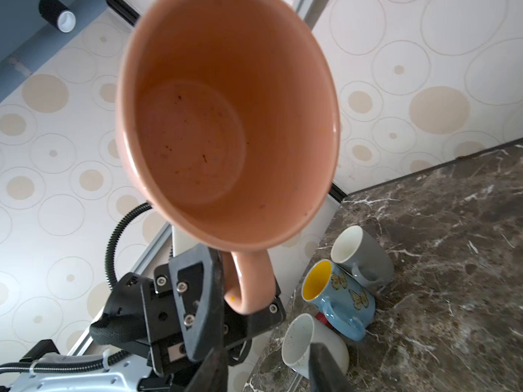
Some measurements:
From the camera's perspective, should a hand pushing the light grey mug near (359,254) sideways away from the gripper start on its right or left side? left
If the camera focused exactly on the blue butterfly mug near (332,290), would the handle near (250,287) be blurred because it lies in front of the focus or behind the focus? in front of the focus
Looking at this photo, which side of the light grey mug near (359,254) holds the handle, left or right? left
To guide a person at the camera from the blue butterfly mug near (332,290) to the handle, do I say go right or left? left
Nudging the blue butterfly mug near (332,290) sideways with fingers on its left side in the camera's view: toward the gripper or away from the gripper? away from the gripper
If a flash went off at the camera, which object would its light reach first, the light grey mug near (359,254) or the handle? the handle
